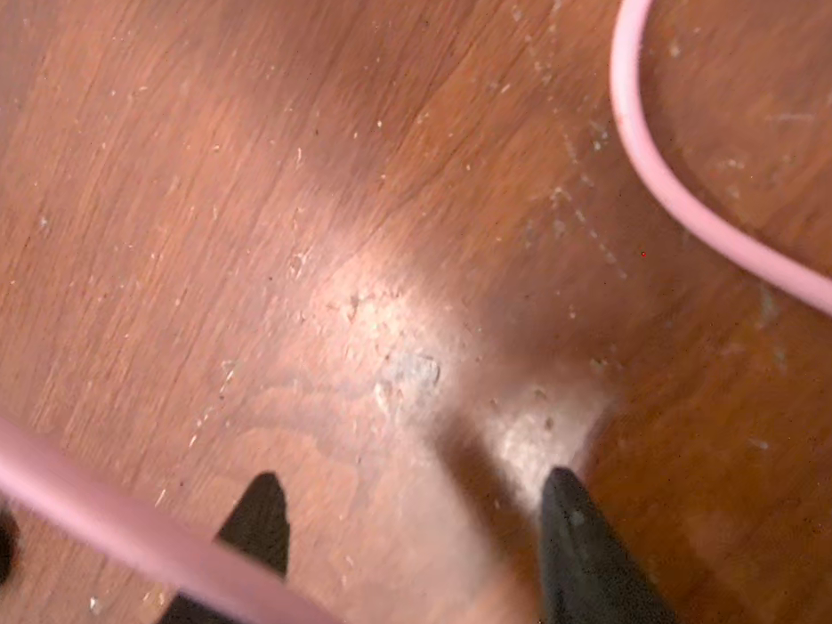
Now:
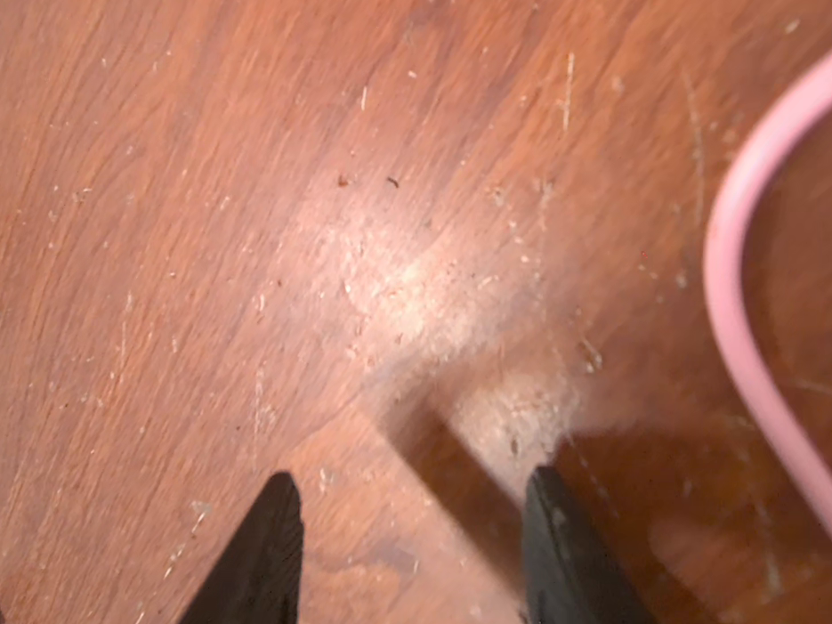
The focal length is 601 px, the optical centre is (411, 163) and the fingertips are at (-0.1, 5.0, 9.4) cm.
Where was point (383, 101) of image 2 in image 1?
out of view
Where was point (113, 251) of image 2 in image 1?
[162, 137]
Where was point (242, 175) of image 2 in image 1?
[287, 44]
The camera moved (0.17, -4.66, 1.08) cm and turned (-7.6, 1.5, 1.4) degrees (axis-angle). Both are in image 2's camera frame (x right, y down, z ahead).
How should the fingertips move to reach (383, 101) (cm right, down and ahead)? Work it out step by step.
In image 1: out of view, so can't triangulate
Estimated depth ≈ 10.8 cm
Right of the camera = (x - centre x) × depth / focal length = (383 - 411) × 10.8 / 601 = -0.5 cm
Down from the camera = (y - centre y) × depth / focal length = (101 - 163) × 10.8 / 601 = -1.1 cm
Offset = (right, down, depth) - fingertips = (-0.5, -1.1, 10.8) - (-0.1, 5.0, 9.4) = (-0.4, -6.1, 1.4) cm
Would the fingertips close on that exact spot? no
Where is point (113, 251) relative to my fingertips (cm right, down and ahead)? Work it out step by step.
In image 1: (162, 137)
Lens distortion: small
Without the rotation = (162, 137) rotated by (7.6, -1.5, -1.4) degrees = (138, 62)
Disparity in y = 62 - 251 = -189 px
Pixels from centre = 62 - 163 = -101 px
Depth = (focal length × move down - pixels from centre × move ahead) / disparity = (601 × (-4.66) - (-101) × 1.08) / (-189) = (-2800.66 - (-109.08)) / (-189) = -2691.58 / (-189) = 14.2 cm
Right of the camera = (x - centre x) × depth / focal length = (113 - 411) × 14.2 / 601 = -7.0 cm
Down from the camera = (y - centre y) × depth / focal length = (251 - 163) × 14.2 / 601 = 2.1 cm
Offset = (right, down, depth) - fingertips = (-7.0, 2.1, 14.2) - (-0.1, 5.0, 9.4) = (-6.9, -2.9, 4.8) cm
Would the fingertips close on that exact spot? no
